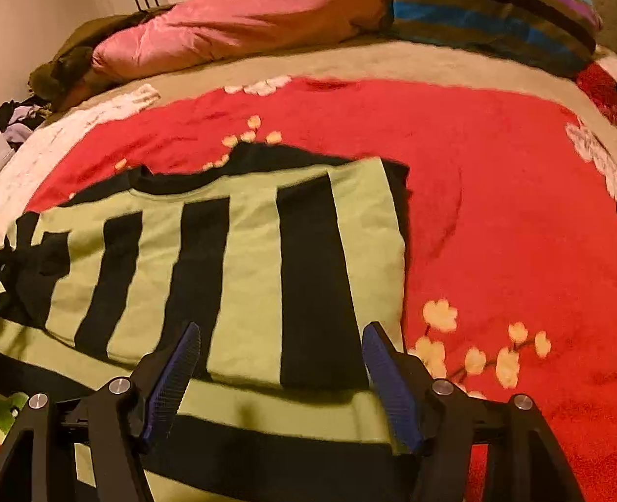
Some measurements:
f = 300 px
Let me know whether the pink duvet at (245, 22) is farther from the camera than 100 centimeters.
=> No.
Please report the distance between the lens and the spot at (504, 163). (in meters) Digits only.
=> 0.248
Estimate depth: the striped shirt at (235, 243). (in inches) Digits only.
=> 8.7
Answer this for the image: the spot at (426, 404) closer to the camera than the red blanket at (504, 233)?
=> Yes.
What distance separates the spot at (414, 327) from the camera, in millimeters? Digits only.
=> 172
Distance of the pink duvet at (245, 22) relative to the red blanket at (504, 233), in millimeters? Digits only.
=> 657
